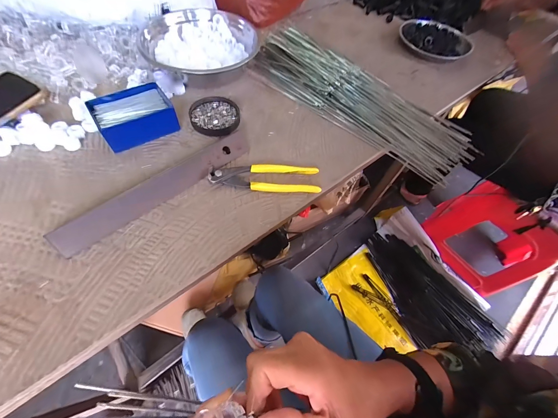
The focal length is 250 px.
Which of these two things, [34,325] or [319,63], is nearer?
[34,325]

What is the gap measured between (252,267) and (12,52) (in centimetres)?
90.4

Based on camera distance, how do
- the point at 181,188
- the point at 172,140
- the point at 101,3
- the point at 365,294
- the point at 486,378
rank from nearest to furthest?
the point at 486,378
the point at 181,188
the point at 172,140
the point at 101,3
the point at 365,294

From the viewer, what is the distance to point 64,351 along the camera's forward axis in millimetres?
256

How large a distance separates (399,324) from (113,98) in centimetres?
121.5

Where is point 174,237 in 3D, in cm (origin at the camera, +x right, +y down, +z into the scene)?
(-13.8, 3.7, 32.6)

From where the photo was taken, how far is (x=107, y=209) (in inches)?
12.79

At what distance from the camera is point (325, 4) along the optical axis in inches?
29.39

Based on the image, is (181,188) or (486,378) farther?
(181,188)

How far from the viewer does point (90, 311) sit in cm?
27.6

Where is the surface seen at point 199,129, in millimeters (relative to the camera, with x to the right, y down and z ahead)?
(-136, -136, 423)

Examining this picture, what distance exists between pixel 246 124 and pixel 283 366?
377 millimetres

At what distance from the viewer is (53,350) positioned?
0.836 feet

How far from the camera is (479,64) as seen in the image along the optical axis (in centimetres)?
67.4

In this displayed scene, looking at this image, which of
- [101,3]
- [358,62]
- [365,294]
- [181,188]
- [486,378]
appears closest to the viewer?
[486,378]

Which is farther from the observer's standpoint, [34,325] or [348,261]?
[348,261]

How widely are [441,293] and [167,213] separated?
4.003 feet

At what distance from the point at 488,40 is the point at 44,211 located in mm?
1049

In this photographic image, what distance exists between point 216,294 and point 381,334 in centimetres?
69.4

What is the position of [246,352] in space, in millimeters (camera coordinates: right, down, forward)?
(-64, 282, 486)

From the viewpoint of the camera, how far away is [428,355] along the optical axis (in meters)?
0.285

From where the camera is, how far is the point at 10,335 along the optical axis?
0.259 meters

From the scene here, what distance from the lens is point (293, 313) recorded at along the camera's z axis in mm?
491
